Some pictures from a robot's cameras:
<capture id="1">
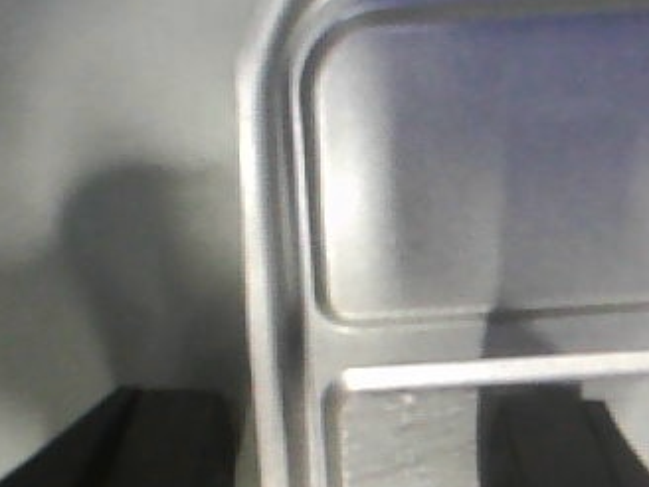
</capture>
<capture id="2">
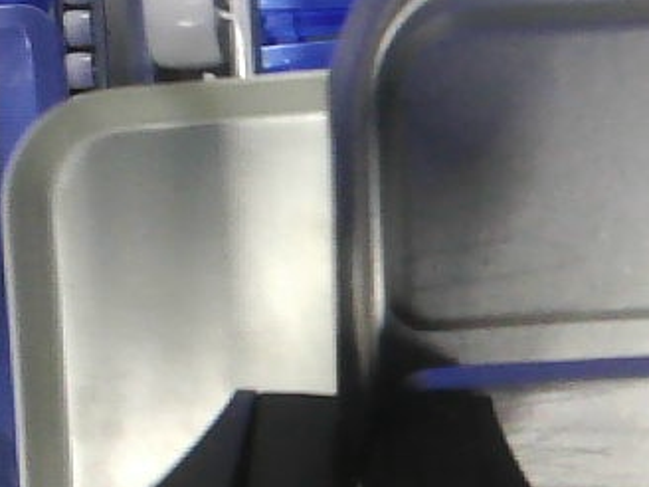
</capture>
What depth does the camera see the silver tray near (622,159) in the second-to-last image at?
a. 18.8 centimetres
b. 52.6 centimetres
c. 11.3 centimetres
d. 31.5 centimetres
c. 11.3 centimetres
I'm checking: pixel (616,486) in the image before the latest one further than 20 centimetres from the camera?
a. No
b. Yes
a. No
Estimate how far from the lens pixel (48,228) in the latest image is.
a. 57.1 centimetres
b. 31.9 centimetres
b. 31.9 centimetres
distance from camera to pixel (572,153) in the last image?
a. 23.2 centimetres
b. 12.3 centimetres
b. 12.3 centimetres
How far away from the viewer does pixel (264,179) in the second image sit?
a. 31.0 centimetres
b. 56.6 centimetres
a. 31.0 centimetres
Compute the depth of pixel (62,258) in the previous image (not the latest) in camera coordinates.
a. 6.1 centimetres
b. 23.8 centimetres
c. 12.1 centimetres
c. 12.1 centimetres
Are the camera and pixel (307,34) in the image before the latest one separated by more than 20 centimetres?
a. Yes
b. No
b. No
